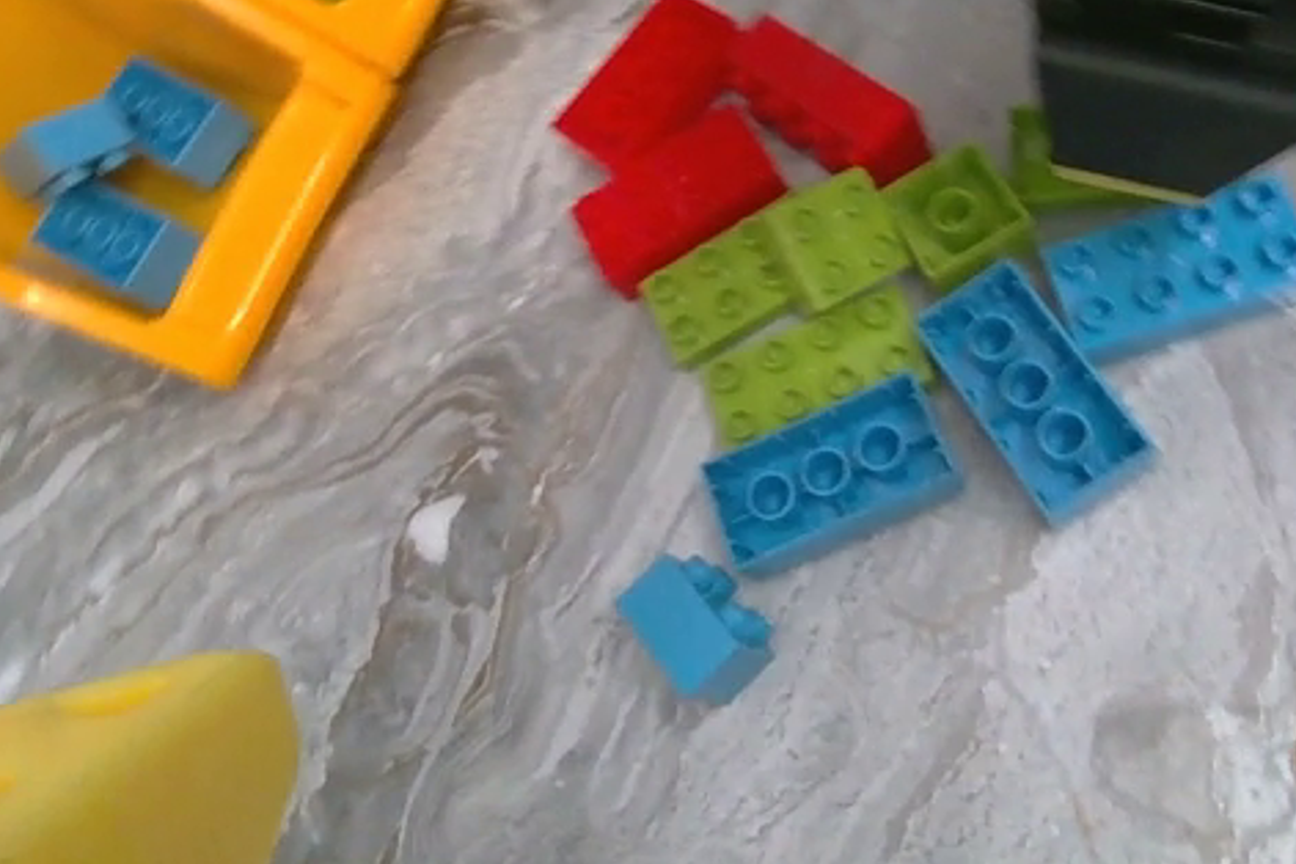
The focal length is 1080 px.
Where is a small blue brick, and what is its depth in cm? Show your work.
Location: (697, 625)
Edge pixels: (649, 568), (745, 686)
Span in pixels = sqrt((745 - 649)^2 + (686 - 568)^2) = 152 px
Physical span ≈ 4.1 cm
Depth = focal length * physical span / span in pixels = 1080 * 4.1 / 152 = 29.1 cm
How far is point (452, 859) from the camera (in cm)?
29.9
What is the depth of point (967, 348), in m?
0.295
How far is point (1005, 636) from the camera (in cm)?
27.7
